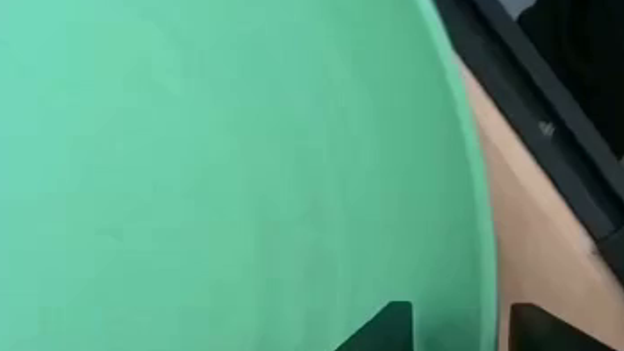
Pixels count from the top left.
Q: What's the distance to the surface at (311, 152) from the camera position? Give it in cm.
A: 14.3
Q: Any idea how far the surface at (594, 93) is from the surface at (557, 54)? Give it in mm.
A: 43
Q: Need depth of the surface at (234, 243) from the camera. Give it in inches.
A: 5.9
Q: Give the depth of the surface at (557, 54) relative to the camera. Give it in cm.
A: 43.3
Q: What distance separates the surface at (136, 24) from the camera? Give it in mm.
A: 159
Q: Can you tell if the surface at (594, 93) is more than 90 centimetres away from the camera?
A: no
